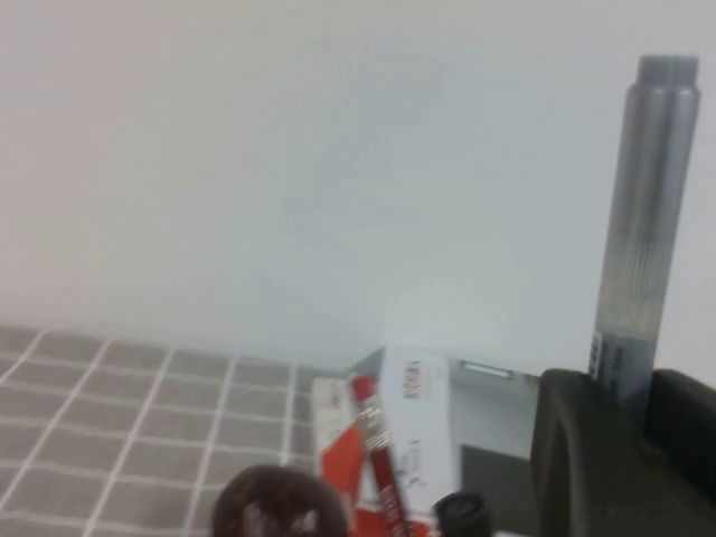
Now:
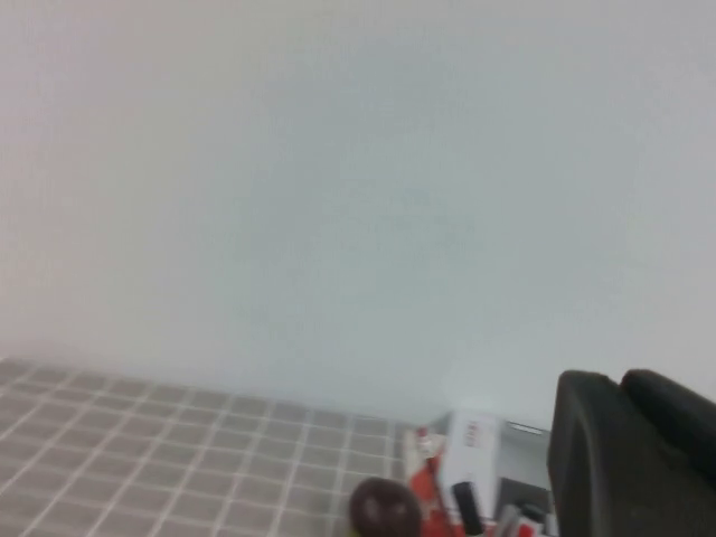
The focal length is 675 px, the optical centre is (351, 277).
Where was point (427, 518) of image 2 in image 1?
[353, 527]
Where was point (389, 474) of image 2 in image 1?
[290, 448]
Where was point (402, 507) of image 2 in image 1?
[310, 518]
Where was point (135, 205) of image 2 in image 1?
out of view
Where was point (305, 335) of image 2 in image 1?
[158, 236]
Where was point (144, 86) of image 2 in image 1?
out of view
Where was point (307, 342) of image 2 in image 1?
[160, 249]
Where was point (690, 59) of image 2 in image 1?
out of view
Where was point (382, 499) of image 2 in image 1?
[274, 509]
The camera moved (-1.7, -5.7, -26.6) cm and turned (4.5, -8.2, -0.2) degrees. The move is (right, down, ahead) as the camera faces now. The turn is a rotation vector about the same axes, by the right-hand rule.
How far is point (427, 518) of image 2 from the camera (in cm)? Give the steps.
In image 1: (353, 527)
Lens distortion: small
With the camera's turn undone = (353, 527) rotated by (-4.5, 8.2, 0.2) degrees = (451, 593)
Shift in y = 593 - 518 = 75 px
Pixels from centre = 593 - 277 = 316 px
Depth = (focal length · move down - pixels from centre · move ahead) / shift = (675 · (-5.7) - 316 · (-26.6)) / 75 = (-3847.5 - (-8405.6)) / 75 = 4558.1 / 75 = 60.8 cm
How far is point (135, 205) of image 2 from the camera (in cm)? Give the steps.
In image 1: out of view, so can't triangulate
Depth by eye ≈ 75.0 cm
